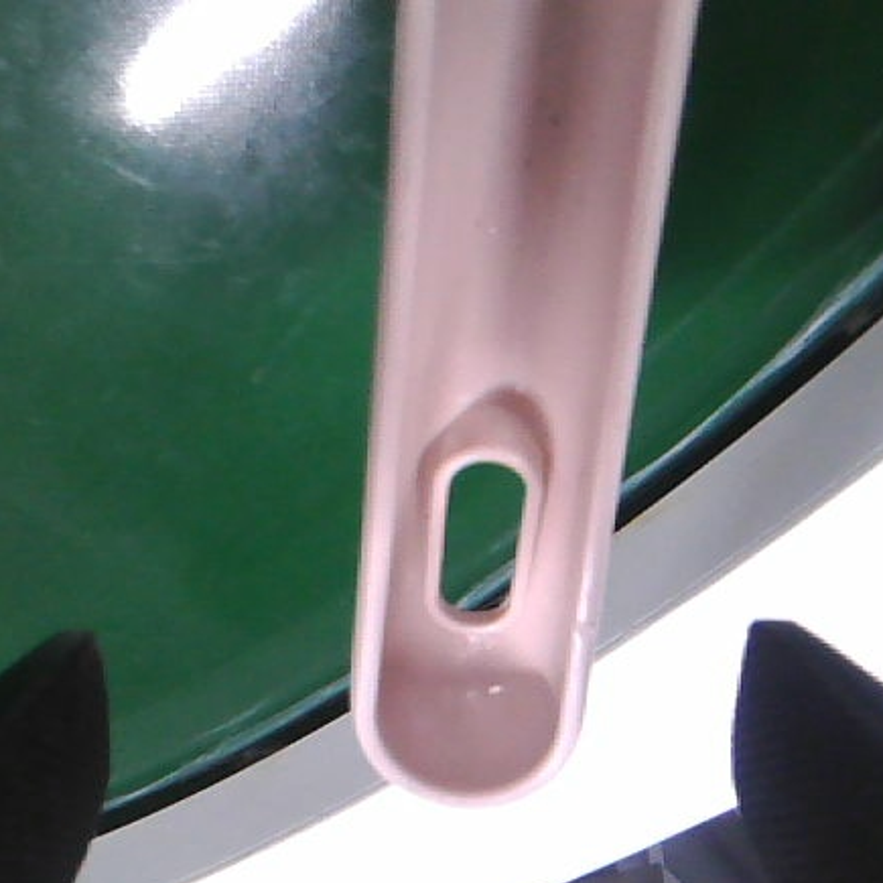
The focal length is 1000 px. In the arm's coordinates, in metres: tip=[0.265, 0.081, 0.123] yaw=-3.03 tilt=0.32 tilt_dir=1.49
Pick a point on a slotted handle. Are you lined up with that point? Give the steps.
Slotted handle: at (538, 106)
Spot straight below the gripper: (433, 568)
Error right in the image ≈ 0.011 m
Error up in the image ≈ 0.049 m
Image right, in the arm's axes = (cos(yaw), sin(yaw)) = (cos(-3.03), sin(-3.03)) = (-0.994, -0.111)
Image up, in the arm's axes = (-sin(yaw), cos(yaw)) = (0.111, -0.994)
Move = error right · image right + error up · image up = 0.011 · (-0.994, -0.111) + 0.049 · (0.111, -0.994) = (-0.005, -0.050) m
Target = tip + move = (0.265, 0.081) + (-0.005, -0.050) = (0.260, 0.031) m
Distance to move = √((-0.005)² + (-0.050)²) = 0.050 m
Lined up (within 0.02 m)? 0.050 ≥ 0.02, so no
